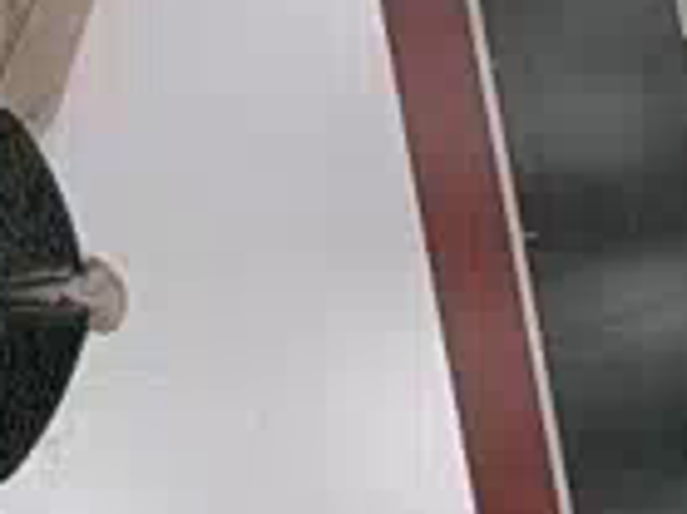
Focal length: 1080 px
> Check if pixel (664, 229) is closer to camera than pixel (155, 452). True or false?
False
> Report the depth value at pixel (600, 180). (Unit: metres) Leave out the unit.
4.14
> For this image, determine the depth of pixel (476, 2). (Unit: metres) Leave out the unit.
3.21
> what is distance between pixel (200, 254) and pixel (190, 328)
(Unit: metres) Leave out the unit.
0.03
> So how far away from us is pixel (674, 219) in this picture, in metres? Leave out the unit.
5.36
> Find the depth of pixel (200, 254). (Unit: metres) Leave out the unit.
0.38
